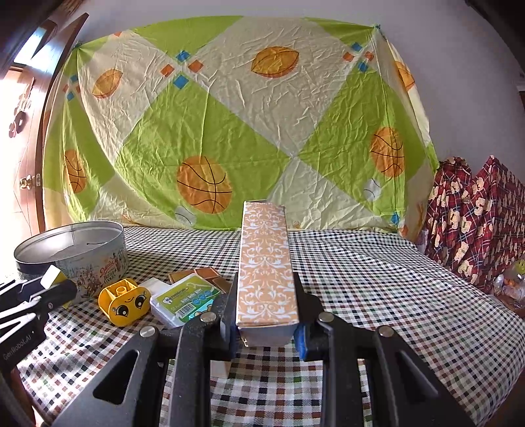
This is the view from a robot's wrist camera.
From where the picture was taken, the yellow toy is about 17 cm away.
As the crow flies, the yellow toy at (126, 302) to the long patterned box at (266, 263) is 18 cm.
